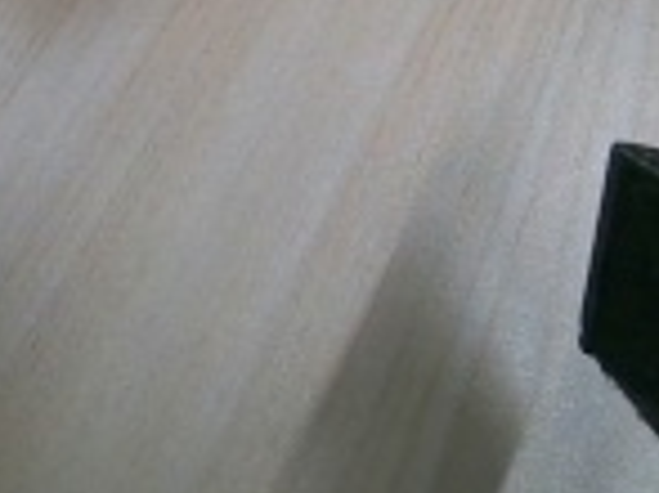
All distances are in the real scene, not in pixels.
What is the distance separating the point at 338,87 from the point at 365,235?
0.020 meters

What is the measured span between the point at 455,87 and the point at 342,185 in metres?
0.021

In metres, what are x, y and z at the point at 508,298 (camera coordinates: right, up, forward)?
(0.021, -0.006, 0.125)

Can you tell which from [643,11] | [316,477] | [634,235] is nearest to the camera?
[634,235]

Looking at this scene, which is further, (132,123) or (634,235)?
(132,123)

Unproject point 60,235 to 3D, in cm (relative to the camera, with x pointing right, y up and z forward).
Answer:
(-3.2, 0.1, 11.4)

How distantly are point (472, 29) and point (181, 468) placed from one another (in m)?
0.069

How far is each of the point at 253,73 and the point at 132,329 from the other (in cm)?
3.7

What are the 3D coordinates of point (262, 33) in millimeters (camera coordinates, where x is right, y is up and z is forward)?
(-9, 28, 127)

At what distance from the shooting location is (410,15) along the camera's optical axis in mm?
133

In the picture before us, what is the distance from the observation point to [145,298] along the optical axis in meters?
0.115

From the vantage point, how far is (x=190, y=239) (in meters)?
0.118

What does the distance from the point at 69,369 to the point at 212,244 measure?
0.023 m

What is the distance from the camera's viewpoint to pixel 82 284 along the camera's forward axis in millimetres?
114

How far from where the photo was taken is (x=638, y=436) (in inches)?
4.90

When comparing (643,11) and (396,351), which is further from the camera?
(643,11)

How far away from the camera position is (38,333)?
111 millimetres

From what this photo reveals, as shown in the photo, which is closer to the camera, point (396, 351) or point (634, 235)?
point (634, 235)

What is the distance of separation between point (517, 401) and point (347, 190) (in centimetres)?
3.2

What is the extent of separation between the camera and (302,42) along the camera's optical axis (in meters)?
0.128

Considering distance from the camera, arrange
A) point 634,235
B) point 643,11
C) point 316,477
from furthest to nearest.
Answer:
point 643,11, point 316,477, point 634,235

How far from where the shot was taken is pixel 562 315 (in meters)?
0.126

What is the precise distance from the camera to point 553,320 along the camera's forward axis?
126 millimetres
